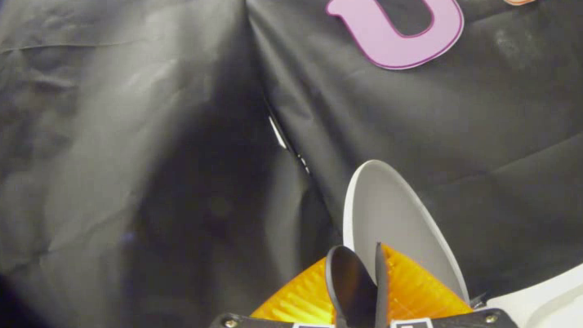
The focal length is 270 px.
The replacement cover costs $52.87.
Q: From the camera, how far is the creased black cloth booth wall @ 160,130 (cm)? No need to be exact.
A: 39
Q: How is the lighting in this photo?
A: Uneven, with glare and dark shadows
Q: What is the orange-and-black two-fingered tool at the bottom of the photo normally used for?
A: It is a gripper, used for grasping and picking things up.
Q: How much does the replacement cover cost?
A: The replacement cover costs $52.87.
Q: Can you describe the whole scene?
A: An orange and black gripper reaches in from the bottom edge, next to a grey-white rounded object. Behind them is wrinkled black material with a few small white marks along a crease. A curved light purple piece with a darker edge is near the top, and part of something white shows at the lower right.
